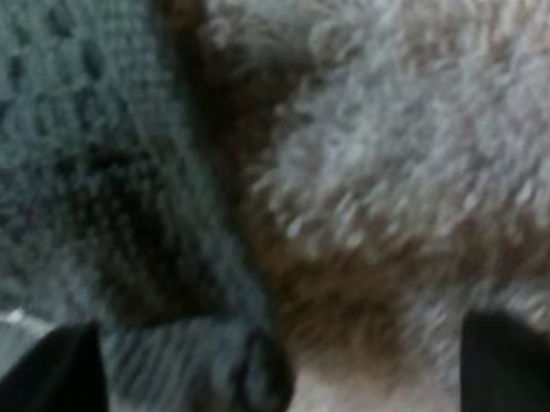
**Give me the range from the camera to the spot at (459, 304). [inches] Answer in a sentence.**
Looking through the camera, the spot at (459, 304) is about 4.4 inches away.

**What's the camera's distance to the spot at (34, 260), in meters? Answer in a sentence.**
Looking through the camera, the spot at (34, 260) is about 0.138 meters away.

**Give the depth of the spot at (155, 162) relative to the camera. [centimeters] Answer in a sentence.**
Relative to the camera, the spot at (155, 162) sits at a depth of 12.3 centimeters.

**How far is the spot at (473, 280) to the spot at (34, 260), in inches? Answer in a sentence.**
The vector from the spot at (473, 280) to the spot at (34, 260) has a length of 2.6 inches.

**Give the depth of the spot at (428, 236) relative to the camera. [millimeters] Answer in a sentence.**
The estimated depth of the spot at (428, 236) from the camera is 108 millimeters.

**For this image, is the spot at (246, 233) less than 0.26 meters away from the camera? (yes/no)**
Yes

